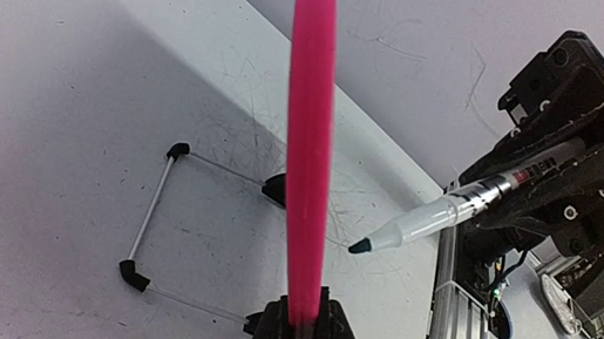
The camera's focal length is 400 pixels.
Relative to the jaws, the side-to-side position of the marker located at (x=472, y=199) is 5.0 cm to the right.
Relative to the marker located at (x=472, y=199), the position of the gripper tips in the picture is lower.
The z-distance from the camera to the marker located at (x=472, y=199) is 11.3 cm.
